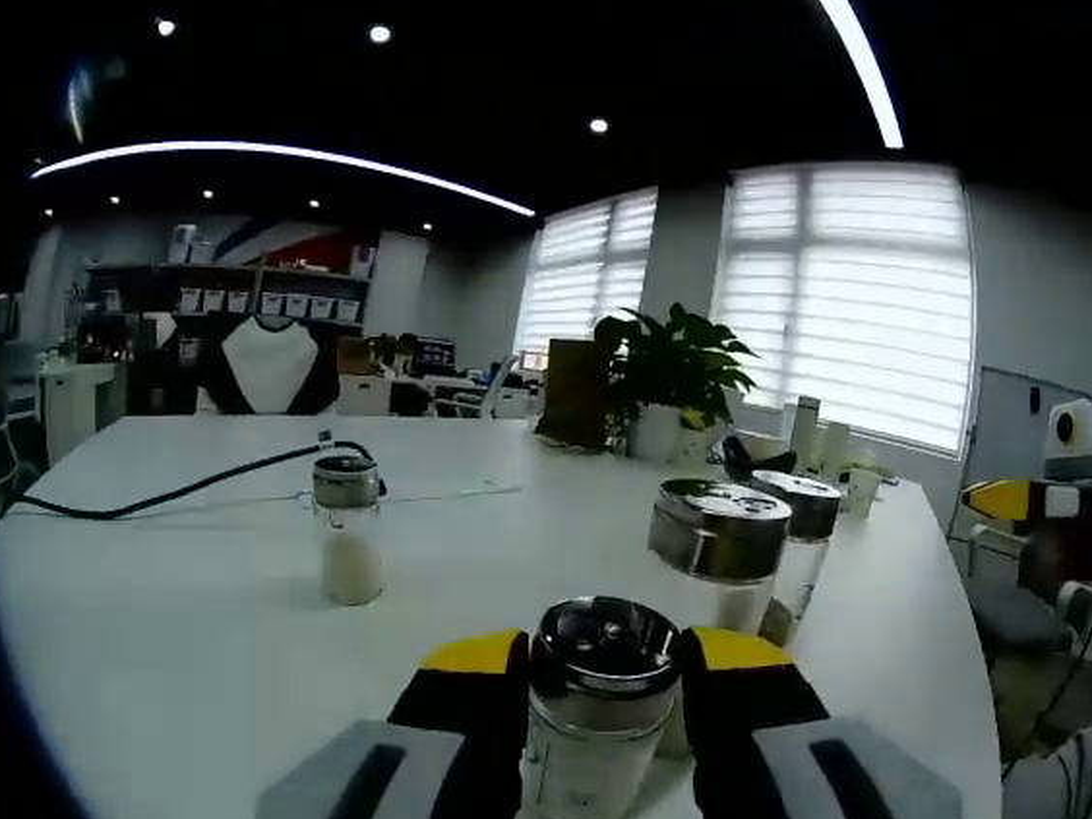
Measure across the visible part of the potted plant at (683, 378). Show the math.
Physical span ≈ 29.6 cm
Edge pixels: (609, 392), (738, 368)
Apparent span = √((738 - 609)² + (392 - 368)²) = 131 px
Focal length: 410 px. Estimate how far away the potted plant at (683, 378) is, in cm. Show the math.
Distance = focal length × physical span / apparent span = 410 × 29.6 / 131 = 92.6 cm
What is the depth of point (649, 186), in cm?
288.7
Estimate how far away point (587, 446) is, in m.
0.94
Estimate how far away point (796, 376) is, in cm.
221.4
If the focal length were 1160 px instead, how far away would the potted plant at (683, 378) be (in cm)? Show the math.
Distance = focal length × physical span / apparent span = 1160 × 29.6 / 131 = 262.1 cm
